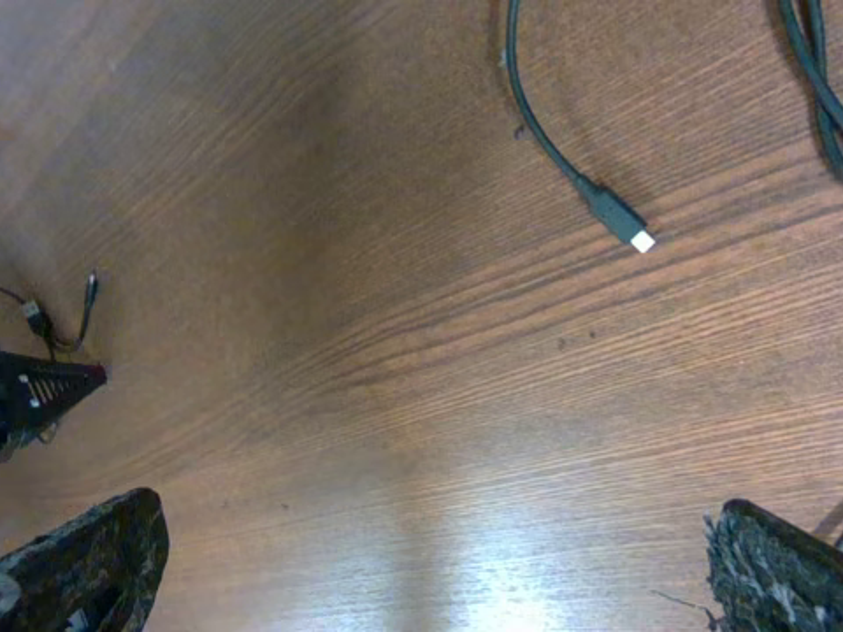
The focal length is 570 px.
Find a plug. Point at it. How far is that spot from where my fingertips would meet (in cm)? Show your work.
Where the fingertips would meet: at (443, 524), depth ≈ 9.5 cm
Plug: at (612, 209), depth ≈ 23.4 cm
Forward = object depth − fingertip depth = 23.4 − 9.5 = 13.9 cm
Right of the fingertips ≈ 6.9 cm
Down from the fingertips ≈ -7.8 cm
Total distance = √(forward² + right² + down²) = √(13.9² + 6.9² + (-7.8)²) = 17.4 cm
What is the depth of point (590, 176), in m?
0.241
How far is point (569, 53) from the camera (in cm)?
23.5
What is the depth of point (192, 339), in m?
0.410
